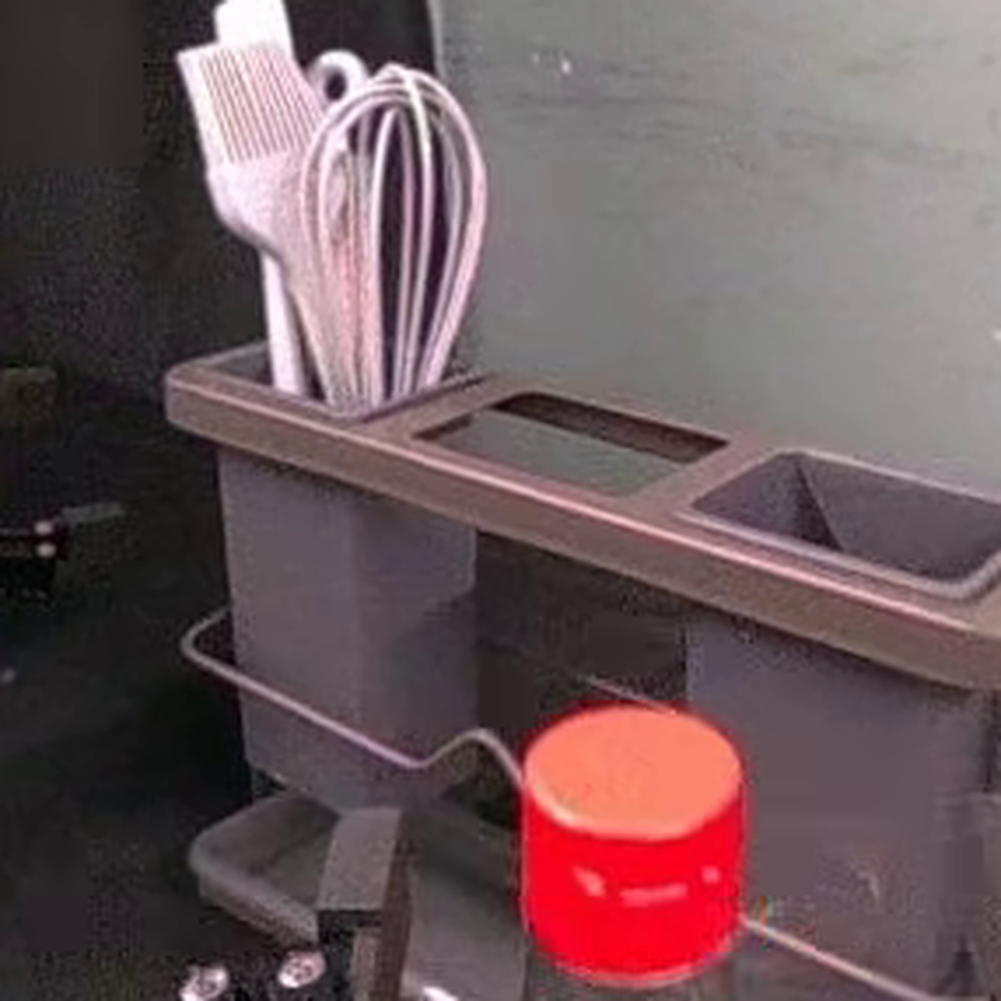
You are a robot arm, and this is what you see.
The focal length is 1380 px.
(1) Any idea how wide the red cap is?
Solution: roughly 2.8 centimetres
